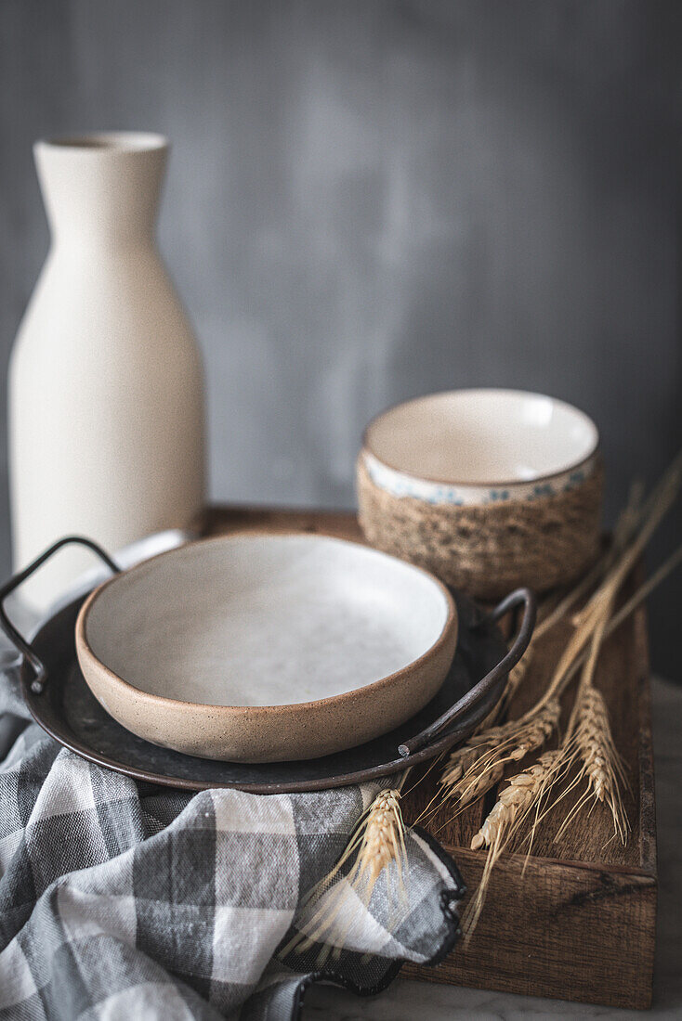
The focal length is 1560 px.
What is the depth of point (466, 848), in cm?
66.4
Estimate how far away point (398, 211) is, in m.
1.121
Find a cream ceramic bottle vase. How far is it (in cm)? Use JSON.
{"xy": [102, 366], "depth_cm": 90.2}
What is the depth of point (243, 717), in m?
0.655
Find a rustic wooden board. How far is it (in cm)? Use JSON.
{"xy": [569, 879], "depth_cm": 65.3}
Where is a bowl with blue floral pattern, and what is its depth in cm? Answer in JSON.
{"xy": [485, 487], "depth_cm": 83.7}
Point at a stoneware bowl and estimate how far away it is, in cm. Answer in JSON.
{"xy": [266, 647], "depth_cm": 77.9}
